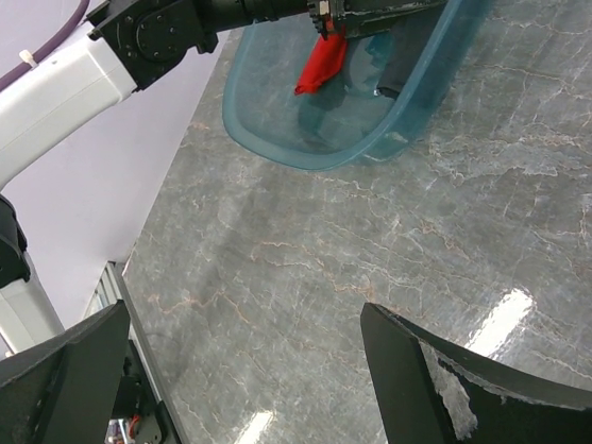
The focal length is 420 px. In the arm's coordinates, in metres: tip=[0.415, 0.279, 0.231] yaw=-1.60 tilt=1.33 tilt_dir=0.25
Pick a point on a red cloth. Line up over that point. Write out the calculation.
Red cloth: at (326, 61)
Spot straight below the gripper: (479, 353)
Offset right in the picture ≈ -0.083 m
Offset up in the picture ≈ 0.299 m
Picture right, in the arm's axes = (cos(yaw), sin(yaw)) = (cos(-1.60), sin(-1.60)) = (-0.029, -1.000)
Picture up, in the arm's axes = (-sin(yaw), cos(yaw)) = (1.000, -0.029)
Move = offset right * picture right + offset up * picture up = -0.083 * (-0.029, -1.000) + 0.299 * (1.000, -0.029) = (0.301, 0.074) m
Goal = tip + move = (0.415, 0.279) + (0.301, 0.074) = (0.716, 0.353) m
Distance to move = sqrt(0.301^2 + 0.074^2) = 0.310 m
Lined up before moving (within 0.02 m)? 0.310 >= 0.02, so no
